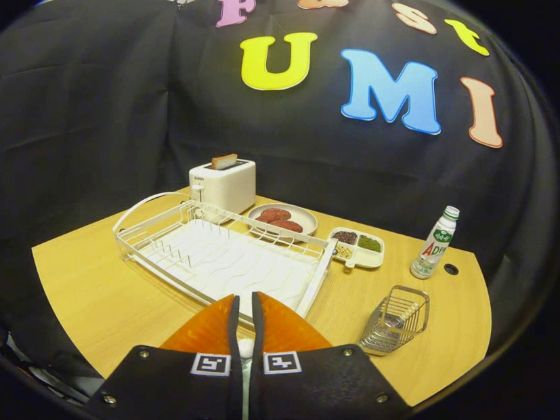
Of the two, the bottle at (435, 242) and the divided tray at (357, 248), the farther is the divided tray.
Relative to the camera, the white toaster at (223, 184) sits at a depth of 55.6 centimeters.
From the lens, point (428, 180) is about 65.0 centimeters away.
Looking through the camera, the wooden counter at (94, 294) is about 27.2 centimeters away.
The estimated distance from point (239, 273) to the bottle at (435, 242) is 42.7 centimeters.
From where the picture was taken, point (239, 273) is about 40.7 centimeters away.
Measured from the camera, point (296, 147) is 79.5 centimeters away.
Taking point (422, 253) as the reference, point (272, 220) is farther away by 19.5 centimeters.
